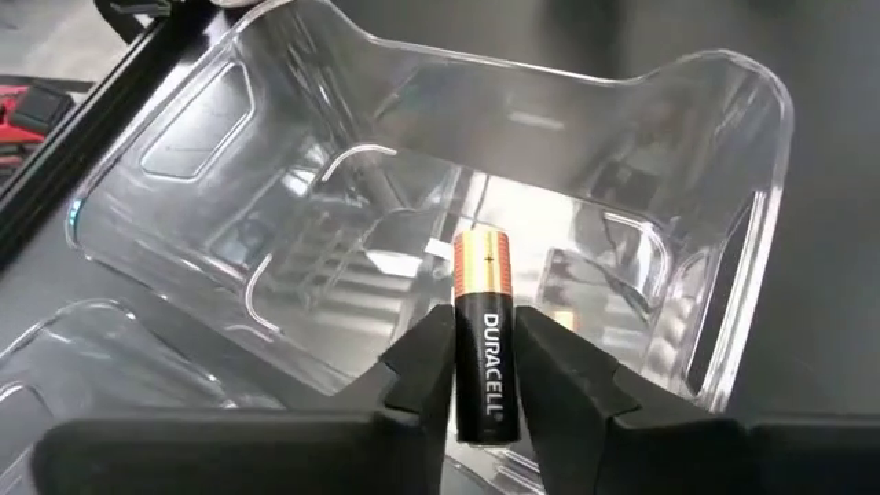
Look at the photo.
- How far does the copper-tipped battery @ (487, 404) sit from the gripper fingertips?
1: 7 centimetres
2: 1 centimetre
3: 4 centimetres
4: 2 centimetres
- 4
